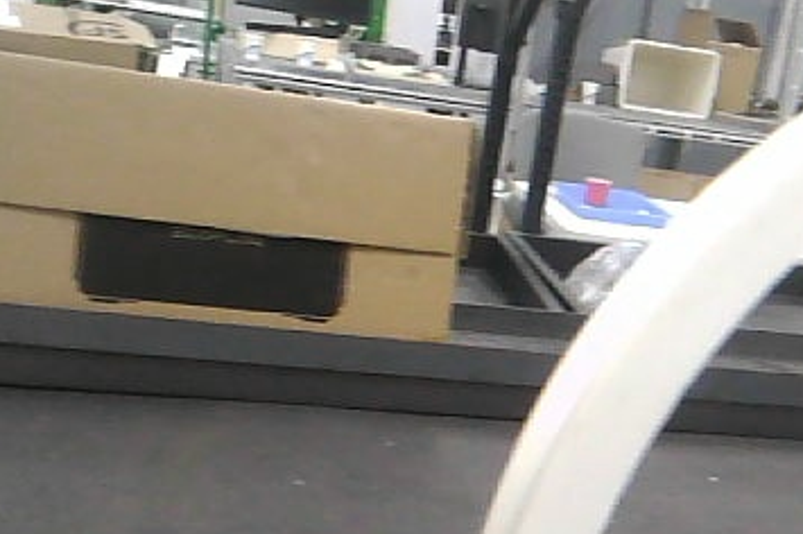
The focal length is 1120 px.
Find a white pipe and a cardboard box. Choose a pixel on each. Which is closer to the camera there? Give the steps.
White pipe: at (727, 250), depth: about 10.2 cm
Cardboard box: at (150, 195), depth: about 97.4 cm
Compare the depths: 10.2 < 97.4
Closer to the camera: white pipe
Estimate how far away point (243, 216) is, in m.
0.99
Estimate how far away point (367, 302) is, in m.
1.05
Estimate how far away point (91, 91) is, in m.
0.94
